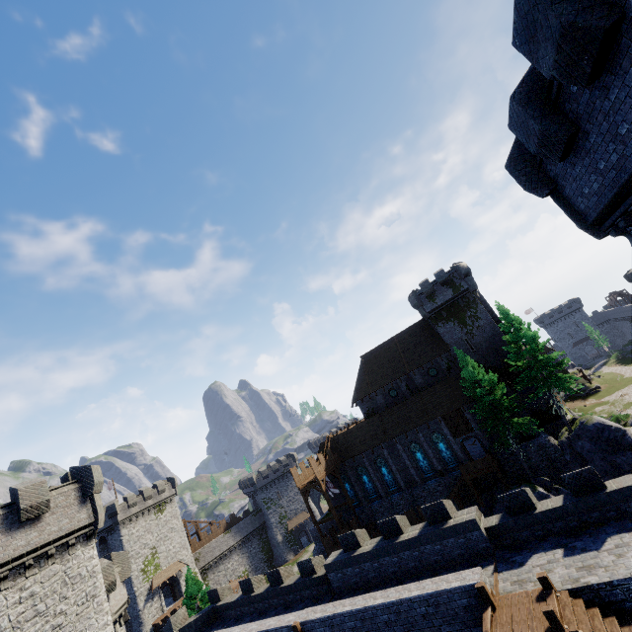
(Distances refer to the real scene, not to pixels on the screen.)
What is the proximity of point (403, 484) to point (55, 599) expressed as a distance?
32.6 meters

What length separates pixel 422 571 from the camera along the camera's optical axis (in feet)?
54.9

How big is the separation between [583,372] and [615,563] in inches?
2527

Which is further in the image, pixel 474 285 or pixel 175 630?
pixel 474 285

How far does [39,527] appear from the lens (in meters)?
18.2

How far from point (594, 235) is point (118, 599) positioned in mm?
35754

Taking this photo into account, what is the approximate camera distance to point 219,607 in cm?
2403

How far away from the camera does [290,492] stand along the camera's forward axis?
224 ft

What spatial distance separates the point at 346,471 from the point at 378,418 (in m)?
8.46

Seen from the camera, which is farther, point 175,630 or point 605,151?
point 175,630

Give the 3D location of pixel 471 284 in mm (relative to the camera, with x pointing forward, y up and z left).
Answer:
(38000, 3741, -18703)

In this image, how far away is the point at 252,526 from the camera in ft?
208

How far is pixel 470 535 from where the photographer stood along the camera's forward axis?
51.6 ft

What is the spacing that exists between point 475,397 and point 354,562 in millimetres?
21502

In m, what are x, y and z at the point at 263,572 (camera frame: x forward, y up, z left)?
(60.59, -49.14, 10.13)

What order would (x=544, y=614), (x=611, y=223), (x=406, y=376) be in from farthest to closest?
(x=406, y=376) > (x=544, y=614) > (x=611, y=223)

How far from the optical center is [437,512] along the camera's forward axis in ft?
56.0

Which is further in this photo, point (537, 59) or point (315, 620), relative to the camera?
point (315, 620)

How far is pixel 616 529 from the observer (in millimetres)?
12812

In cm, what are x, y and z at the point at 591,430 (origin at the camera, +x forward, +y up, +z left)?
(2808, -1013, -2444)

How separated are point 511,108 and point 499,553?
60.7 feet

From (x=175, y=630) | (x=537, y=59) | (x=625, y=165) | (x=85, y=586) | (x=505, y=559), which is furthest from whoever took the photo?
(x=175, y=630)

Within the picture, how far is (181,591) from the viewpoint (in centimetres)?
4931
